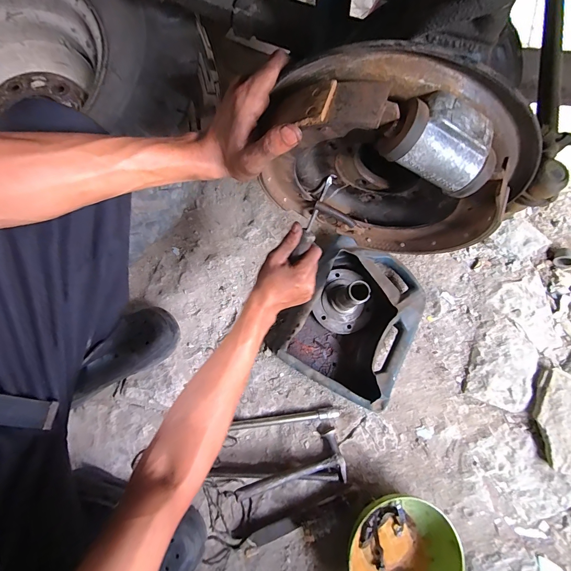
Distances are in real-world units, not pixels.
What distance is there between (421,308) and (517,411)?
0.295 m

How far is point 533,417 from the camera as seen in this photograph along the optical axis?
0.637m

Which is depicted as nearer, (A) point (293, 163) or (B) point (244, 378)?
(A) point (293, 163)

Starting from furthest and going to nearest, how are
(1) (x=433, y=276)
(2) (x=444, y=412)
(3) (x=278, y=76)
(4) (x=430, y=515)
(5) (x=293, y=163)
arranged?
(1) (x=433, y=276) → (2) (x=444, y=412) → (4) (x=430, y=515) → (5) (x=293, y=163) → (3) (x=278, y=76)

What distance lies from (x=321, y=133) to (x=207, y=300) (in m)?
0.483

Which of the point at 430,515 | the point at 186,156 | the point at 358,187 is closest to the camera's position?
the point at 186,156

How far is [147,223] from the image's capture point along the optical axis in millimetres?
554

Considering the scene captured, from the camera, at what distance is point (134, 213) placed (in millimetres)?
523

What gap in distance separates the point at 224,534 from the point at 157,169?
62.4cm

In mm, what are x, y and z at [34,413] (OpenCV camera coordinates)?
(-289, 148, 359)

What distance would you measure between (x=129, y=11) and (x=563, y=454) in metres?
1.156

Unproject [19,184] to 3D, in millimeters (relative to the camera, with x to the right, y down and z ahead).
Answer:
(-216, -82, 253)

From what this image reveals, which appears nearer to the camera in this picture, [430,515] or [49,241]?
[49,241]

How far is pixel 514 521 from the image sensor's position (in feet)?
1.964

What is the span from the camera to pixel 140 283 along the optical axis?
2.225 ft

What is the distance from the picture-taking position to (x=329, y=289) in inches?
26.33

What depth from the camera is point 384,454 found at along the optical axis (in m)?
0.614

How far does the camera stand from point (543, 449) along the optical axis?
2.085ft

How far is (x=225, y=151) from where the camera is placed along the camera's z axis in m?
0.298

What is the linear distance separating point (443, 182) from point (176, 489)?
0.380m

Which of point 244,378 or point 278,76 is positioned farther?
point 244,378

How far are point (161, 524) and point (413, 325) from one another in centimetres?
52.3

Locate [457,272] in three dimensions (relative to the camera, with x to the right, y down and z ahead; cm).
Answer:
(39.4, -3.0, 71.2)
